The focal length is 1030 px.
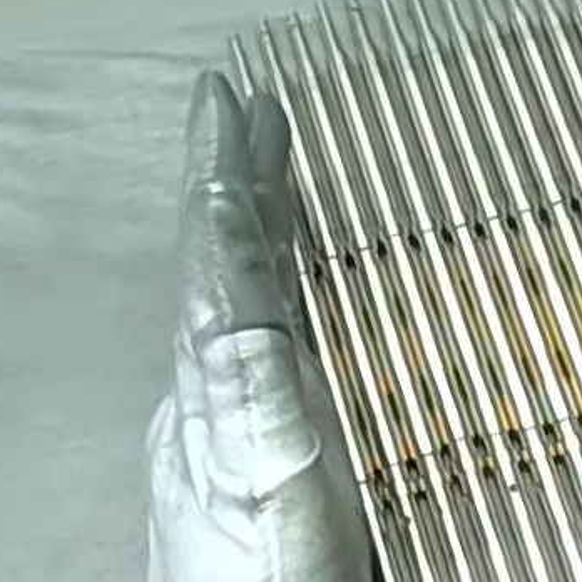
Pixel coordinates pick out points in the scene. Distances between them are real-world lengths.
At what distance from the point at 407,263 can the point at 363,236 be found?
0.051ft

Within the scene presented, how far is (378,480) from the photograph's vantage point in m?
0.28

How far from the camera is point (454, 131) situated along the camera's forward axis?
32.2 cm

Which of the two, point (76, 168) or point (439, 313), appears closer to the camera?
point (439, 313)

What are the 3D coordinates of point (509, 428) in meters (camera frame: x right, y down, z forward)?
(0.061, 0.038, 0.280)

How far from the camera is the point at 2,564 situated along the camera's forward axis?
0.29 meters

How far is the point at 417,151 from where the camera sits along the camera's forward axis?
0.32m

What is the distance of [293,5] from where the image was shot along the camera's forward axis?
35.1cm

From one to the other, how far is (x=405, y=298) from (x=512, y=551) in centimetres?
7.9

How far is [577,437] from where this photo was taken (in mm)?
276

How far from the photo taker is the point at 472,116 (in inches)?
12.74

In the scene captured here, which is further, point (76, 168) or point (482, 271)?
point (76, 168)

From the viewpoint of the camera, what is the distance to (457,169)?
316mm

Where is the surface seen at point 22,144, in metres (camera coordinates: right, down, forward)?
(-0.083, -0.045, 0.346)

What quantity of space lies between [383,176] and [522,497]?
0.351 ft

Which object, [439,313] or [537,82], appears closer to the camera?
[439,313]

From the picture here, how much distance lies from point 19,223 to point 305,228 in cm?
8.9

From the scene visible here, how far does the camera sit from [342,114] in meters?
0.33

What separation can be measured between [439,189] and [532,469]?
90 mm

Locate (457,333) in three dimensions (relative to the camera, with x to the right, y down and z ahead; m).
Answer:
(0.048, 0.012, 0.293)

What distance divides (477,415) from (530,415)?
0.59 inches
